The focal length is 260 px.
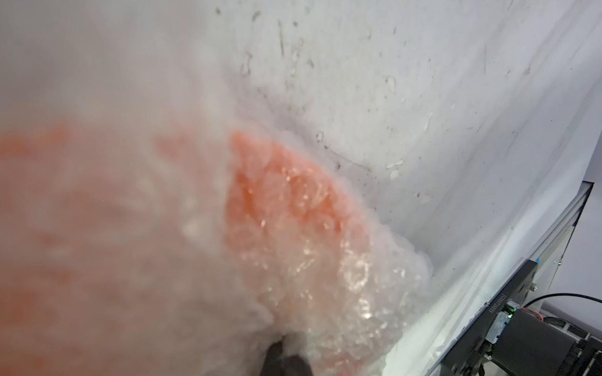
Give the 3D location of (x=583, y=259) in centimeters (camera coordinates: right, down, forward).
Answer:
(51.7, 12.4, 49.5)

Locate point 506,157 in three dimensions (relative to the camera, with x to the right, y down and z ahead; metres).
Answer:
(0.137, -0.019, 0.181)

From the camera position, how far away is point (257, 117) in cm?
7.1

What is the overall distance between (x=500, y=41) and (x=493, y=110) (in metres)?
0.03

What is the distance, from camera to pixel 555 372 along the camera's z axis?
0.877ft

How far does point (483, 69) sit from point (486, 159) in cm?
5.5

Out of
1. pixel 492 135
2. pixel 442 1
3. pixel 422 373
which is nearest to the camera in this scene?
pixel 442 1

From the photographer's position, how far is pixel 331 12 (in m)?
0.08

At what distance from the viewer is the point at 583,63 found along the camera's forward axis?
0.704 ft

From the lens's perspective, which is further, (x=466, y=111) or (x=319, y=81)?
(x=466, y=111)

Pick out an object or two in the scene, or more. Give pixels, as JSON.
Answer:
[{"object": "orange plate", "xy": [285, 198]}]

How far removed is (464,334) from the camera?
26.9 cm

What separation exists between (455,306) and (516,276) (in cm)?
16.7

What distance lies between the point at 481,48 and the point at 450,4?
3.4 centimetres

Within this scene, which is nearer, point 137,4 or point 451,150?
point 137,4

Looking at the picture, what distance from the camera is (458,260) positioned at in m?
0.19

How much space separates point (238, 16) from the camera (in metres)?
0.06

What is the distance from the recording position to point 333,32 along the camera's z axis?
7.8 cm
